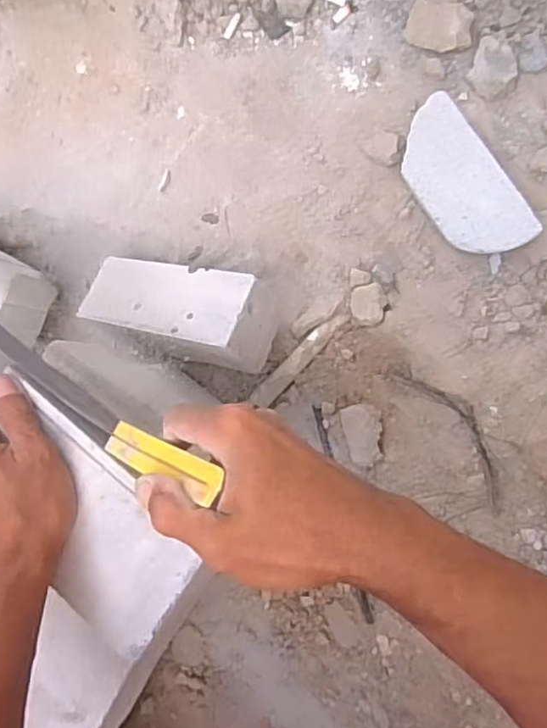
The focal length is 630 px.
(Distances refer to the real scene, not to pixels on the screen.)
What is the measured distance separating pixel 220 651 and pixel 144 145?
1.705 feet

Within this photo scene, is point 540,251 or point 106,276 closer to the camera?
point 540,251

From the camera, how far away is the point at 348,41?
2.021 feet

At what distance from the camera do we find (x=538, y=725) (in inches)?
11.13

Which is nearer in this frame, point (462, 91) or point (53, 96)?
point (462, 91)

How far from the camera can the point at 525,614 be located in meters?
0.287

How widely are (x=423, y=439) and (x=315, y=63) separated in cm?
38.8

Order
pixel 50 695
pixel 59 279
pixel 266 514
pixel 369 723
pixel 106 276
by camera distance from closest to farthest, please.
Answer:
pixel 266 514, pixel 50 695, pixel 369 723, pixel 106 276, pixel 59 279

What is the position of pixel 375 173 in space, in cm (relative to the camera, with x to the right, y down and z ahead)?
(9.9, -18.6, 60.3)

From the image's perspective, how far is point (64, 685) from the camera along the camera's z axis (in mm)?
512

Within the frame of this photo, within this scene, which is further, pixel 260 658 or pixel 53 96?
pixel 53 96

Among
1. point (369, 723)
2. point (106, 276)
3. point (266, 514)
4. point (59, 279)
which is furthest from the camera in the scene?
point (59, 279)

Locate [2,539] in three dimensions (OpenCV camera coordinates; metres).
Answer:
(-0.164, 0.105, 0.396)

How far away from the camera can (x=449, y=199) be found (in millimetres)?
556

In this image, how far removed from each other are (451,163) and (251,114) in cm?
21.6

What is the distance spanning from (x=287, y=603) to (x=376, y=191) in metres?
0.404

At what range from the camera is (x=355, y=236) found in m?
0.609

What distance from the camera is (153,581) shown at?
0.419 metres

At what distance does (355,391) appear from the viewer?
609mm

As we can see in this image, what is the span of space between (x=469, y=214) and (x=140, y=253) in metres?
0.344

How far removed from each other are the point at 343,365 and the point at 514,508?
19.5cm

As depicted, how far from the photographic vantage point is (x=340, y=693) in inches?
23.42

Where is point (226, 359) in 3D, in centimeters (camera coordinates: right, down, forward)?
(-4.1, -0.5, 55.9)
